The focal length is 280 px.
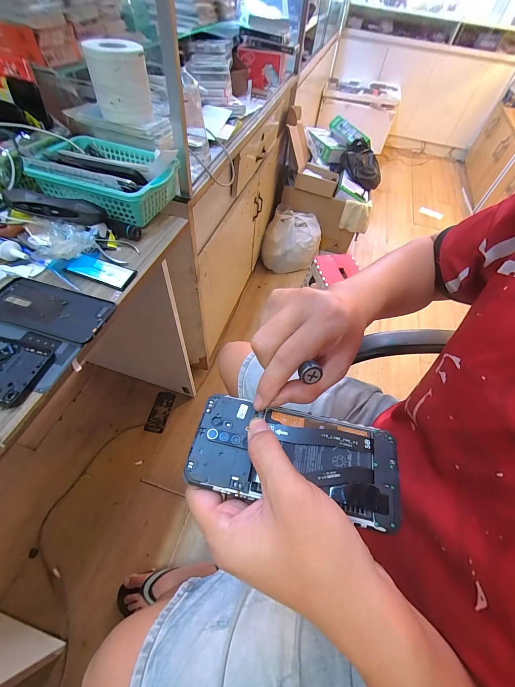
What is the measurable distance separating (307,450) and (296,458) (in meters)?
0.011

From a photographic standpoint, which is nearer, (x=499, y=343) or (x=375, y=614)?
(x=375, y=614)

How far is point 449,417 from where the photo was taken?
24.3 centimetres

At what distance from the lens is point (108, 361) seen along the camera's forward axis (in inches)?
43.66

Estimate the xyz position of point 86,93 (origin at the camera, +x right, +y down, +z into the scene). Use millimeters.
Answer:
(-365, -534, 605)

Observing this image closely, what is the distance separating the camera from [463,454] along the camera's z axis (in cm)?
21.9

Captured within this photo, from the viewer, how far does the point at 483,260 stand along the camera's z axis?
0.293m

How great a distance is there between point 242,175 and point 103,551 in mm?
1229

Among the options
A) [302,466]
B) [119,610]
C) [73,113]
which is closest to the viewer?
[302,466]

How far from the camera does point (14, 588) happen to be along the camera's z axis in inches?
29.76

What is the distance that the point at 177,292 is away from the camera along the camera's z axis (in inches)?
30.97

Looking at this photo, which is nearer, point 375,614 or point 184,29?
point 375,614

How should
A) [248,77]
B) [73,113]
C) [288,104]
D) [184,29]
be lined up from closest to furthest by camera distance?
1. [73,113]
2. [184,29]
3. [248,77]
4. [288,104]

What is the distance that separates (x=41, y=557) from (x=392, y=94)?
10.574ft

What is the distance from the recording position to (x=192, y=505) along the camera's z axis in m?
0.202

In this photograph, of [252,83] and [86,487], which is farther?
[252,83]

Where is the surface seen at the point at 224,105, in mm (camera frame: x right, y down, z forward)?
(-99, -722, 856)

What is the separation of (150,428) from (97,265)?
75.8 cm

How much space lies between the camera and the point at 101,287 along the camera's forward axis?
1.382 feet

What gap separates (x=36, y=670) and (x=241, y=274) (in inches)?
54.59

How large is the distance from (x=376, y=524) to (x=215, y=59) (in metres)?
1.206

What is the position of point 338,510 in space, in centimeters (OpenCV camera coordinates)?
(5.2, 10.7, 18.1)

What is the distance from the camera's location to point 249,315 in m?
1.425
